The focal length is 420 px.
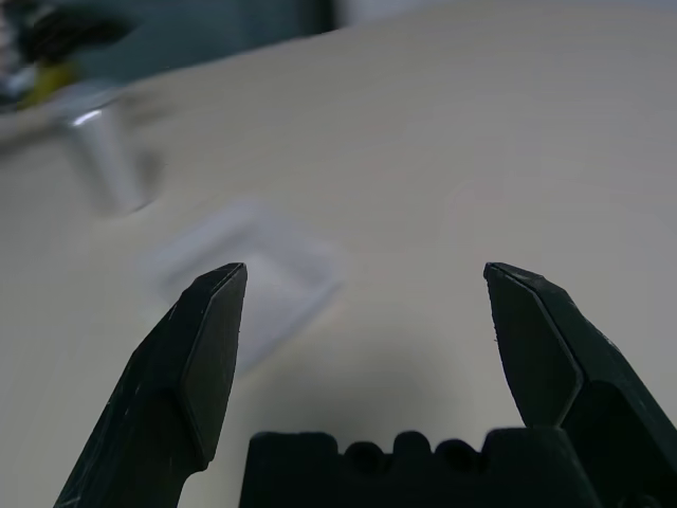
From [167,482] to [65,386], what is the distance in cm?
23.6

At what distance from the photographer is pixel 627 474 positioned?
0.070 m

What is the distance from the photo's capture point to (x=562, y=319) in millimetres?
89

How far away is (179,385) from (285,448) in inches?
1.11

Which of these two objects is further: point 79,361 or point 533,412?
point 79,361

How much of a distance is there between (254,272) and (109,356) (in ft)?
0.380

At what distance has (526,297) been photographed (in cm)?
10.0

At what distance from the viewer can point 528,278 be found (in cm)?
10.5

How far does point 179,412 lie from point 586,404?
7.9 cm

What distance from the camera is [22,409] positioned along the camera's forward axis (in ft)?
0.836

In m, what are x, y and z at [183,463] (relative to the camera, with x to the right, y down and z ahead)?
(-0.030, 0.044, 0.085)

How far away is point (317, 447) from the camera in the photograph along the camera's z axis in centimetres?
6.0

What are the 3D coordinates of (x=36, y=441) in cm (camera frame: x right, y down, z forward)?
(-16.8, 11.0, 23.7)

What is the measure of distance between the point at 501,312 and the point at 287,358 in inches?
7.12

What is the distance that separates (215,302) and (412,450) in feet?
0.195

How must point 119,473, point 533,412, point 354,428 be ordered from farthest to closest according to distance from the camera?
point 354,428, point 533,412, point 119,473

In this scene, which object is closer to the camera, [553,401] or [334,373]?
[553,401]

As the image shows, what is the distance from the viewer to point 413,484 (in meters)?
0.055

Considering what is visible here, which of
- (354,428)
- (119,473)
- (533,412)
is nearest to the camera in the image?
(119,473)

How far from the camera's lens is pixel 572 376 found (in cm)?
7.8

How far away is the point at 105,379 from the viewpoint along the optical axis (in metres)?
0.268

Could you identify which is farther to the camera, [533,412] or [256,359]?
[256,359]

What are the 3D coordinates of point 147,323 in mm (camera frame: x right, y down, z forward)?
(-132, 52, 302)
